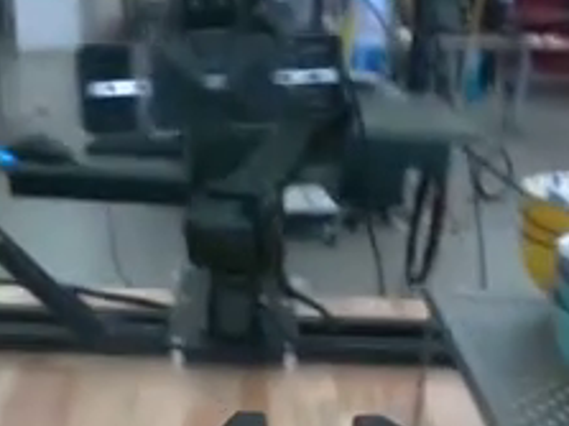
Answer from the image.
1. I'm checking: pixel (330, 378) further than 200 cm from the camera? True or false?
false
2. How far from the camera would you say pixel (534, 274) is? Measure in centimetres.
The depth is 59.4 cm.
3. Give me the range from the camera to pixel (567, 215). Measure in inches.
22.8 in, roughly.
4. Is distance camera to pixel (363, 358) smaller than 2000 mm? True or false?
true
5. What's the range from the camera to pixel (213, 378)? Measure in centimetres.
Approximately 75.6 cm.
